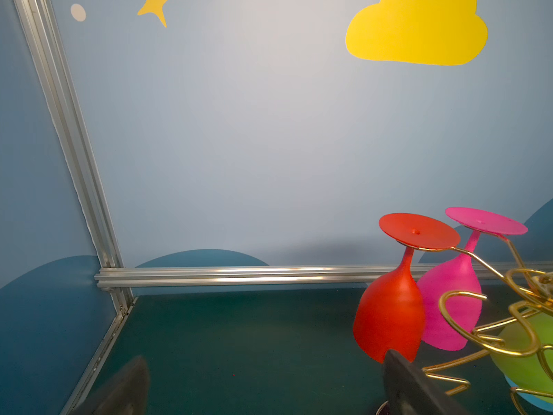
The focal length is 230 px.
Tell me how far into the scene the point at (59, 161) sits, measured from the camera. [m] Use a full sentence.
The point at (59, 161) sits 0.399 metres from the camera.
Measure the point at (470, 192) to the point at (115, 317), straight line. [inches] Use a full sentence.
A straight line from the point at (470, 192) to the point at (115, 317) would be 33.9 inches long.
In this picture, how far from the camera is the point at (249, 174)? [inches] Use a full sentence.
Looking through the camera, the point at (249, 174) is about 19.0 inches away.
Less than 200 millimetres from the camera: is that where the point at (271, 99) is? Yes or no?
No
